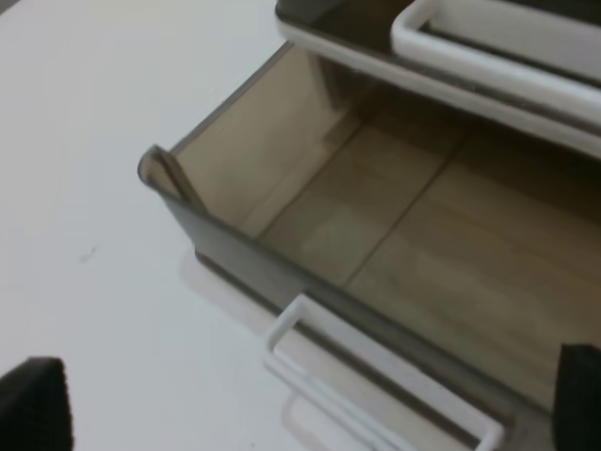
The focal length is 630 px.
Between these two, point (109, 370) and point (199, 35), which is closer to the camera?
point (109, 370)

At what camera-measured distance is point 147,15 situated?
551 mm

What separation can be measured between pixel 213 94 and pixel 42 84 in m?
0.159

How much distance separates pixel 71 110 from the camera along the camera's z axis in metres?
0.496

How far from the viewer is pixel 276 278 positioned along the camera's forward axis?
11.55 inches

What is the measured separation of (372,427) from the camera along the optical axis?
0.301 m

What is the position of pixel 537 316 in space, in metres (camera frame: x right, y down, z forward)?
(0.122, 0.047, 0.327)

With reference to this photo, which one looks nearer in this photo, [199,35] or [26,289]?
[26,289]

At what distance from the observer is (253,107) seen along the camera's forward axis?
13.77 inches

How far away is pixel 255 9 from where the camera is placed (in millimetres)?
521

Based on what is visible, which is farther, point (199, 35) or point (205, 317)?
point (199, 35)

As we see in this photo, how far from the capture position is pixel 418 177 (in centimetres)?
38.7

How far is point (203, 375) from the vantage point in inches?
13.44

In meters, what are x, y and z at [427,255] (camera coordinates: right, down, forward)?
(0.072, 0.017, 0.360)

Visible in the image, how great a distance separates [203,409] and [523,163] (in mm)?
233

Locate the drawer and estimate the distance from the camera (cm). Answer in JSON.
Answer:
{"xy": [426, 253], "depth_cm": 36.0}

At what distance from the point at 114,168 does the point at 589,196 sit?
1.017ft

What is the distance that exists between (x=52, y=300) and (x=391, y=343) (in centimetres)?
23.7
